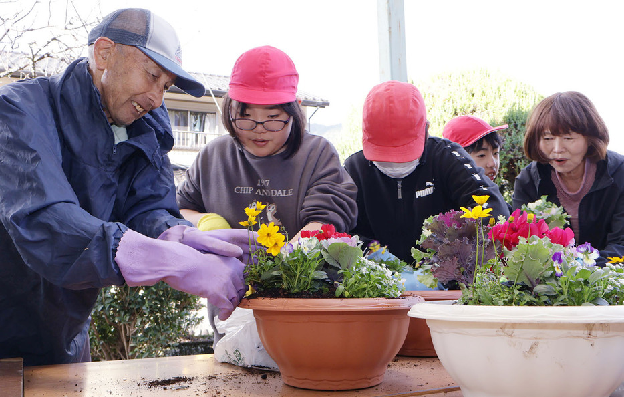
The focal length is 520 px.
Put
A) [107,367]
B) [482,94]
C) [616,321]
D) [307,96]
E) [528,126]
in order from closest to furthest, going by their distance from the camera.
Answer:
1. [616,321]
2. [107,367]
3. [528,126]
4. [482,94]
5. [307,96]

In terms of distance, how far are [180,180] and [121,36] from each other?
5.41 m

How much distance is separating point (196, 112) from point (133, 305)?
11042 mm

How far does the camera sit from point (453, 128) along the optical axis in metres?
3.10

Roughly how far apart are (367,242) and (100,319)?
105 inches

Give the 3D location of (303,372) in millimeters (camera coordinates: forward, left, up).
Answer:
(1037, 17, -350)

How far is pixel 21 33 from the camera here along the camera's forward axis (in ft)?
9.79

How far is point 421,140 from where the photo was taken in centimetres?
197

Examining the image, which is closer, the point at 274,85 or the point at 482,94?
the point at 274,85

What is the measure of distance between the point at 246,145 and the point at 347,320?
3.32ft

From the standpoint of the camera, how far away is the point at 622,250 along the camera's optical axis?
82.9 inches

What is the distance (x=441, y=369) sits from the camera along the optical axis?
121cm

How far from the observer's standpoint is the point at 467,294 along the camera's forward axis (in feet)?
2.90

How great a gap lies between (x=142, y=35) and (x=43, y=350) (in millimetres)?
871

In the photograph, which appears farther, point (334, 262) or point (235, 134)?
point (235, 134)

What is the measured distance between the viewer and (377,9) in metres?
3.31

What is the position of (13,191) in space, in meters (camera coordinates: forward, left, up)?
(1.06, 0.62, 0.01)

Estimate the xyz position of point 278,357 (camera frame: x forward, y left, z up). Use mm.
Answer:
(1055, 68, -324)

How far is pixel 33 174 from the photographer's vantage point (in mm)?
1061

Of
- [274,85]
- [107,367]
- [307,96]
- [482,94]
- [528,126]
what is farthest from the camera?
[307,96]

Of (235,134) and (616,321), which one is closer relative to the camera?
(616,321)

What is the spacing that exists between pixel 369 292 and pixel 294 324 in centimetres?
17

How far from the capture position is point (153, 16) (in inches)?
51.5
